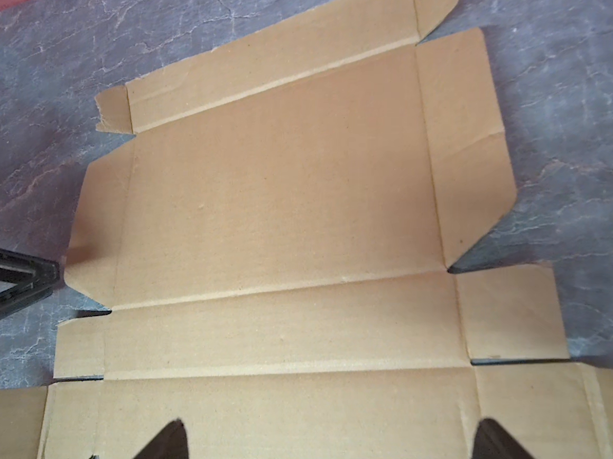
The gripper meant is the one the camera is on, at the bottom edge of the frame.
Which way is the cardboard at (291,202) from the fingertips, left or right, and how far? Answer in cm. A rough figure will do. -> Left by 3 cm
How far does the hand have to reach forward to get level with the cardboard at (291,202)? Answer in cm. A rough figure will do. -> About 19 cm
